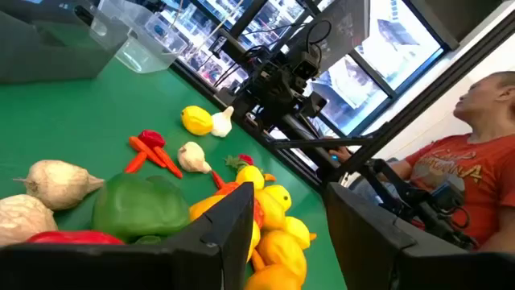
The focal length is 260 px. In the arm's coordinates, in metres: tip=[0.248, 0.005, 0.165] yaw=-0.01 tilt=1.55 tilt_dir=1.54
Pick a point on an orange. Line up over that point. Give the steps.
Orange: at (274, 278)
Spot straight below the gripper: below the image
Gap right in the image ≈ 0.135 m
Gap up in the image ≈ 0.130 m
Image right, in the arm's axes = (cos(yaw), sin(yaw)) = (cos(-0.01), sin(-0.01)) = (1.000, -0.010)
Image up, in the arm's axes = (-sin(yaw), cos(yaw)) = (0.010, 1.000)
Move = gap right × image right + gap up × image up = 0.135 × (1.000, -0.010) + 0.130 × (0.010, 1.000) = (0.136, 0.129) m
Target = tip + move = (0.248, 0.005) + (0.136, 0.129) = (0.384, 0.134) m
Length of the move = √(0.136² + 0.129²) = 0.187 m
Already lined up (within 0.02 m)? 0.187 ≥ 0.02, so no
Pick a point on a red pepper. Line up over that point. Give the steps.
Red pepper: at (56, 237)
Spot straight below the gripper: below the image
Gap right in the image ≈ -0.064 m
Gap up in the image ≈ 0.020 m
Image right, in the arm's axes = (cos(yaw), sin(yaw)) = (cos(-0.01), sin(-0.01)) = (1.000, -0.010)
Image up, in the arm's axes = (-sin(yaw), cos(yaw)) = (0.010, 1.000)
Move = gap right × image right + gap up × image up = -0.064 × (1.000, -0.010) + 0.020 × (0.010, 1.000) = (-0.064, 0.021) m
Target = tip + move = (0.248, 0.005) + (-0.064, 0.021) = (0.184, 0.026) m
Length of the move = √((-0.064)² + 0.021²) = 0.067 m
Already lined up (within 0.02 m)? 0.067 ≥ 0.02, so no
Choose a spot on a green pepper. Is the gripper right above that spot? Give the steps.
Green pepper: at (142, 209)
Spot straight below the gripper: below the image
Gap right in the image ≈ -0.035 m
Gap up in the image ≈ 0.074 m
Image right, in the arm's axes = (cos(yaw), sin(yaw)) = (cos(-0.01), sin(-0.01)) = (1.000, -0.010)
Image up, in the arm's axes = (-sin(yaw), cos(yaw)) = (0.010, 1.000)
Move = gap right × image right + gap up × image up = -0.035 × (1.000, -0.010) + 0.074 × (0.010, 1.000) = (-0.034, 0.074) m
Target = tip + move = (0.248, 0.005) + (-0.034, 0.074) = (0.214, 0.079) m
Length of the move = √((-0.034)² + 0.074²) = 0.081 m
Lined up (within 0.02 m)? 0.081 ≥ 0.02, so no
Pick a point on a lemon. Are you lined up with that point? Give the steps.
Lemon: at (195, 117)
Spot straight below the gripper: below the image
Gap right in the image ≈ -0.052 m
Gap up in the image ≈ 0.378 m
Image right, in the arm's axes = (cos(yaw), sin(yaw)) = (cos(-0.01), sin(-0.01)) = (1.000, -0.010)
Image up, in the arm's axes = (-sin(yaw), cos(yaw)) = (0.010, 1.000)
Move = gap right × image right + gap up × image up = -0.052 × (1.000, -0.010) + 0.378 × (0.010, 1.000) = (-0.048, 0.379) m
Target = tip + move = (0.248, 0.005) + (-0.048, 0.379) = (0.200, 0.384) m
Length of the move = √((-0.048)² + 0.379²) = 0.382 m
Lined up (within 0.02 m)? 0.382 ≥ 0.02, so no
